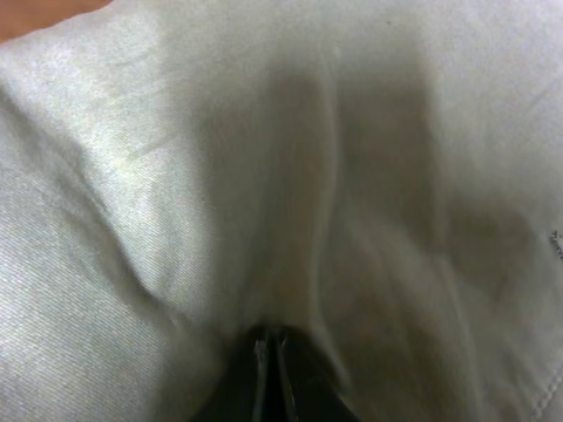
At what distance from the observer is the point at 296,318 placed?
110 millimetres

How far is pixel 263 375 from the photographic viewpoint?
0.070 meters

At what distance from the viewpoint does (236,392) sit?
0.062 meters

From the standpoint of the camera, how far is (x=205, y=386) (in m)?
0.096
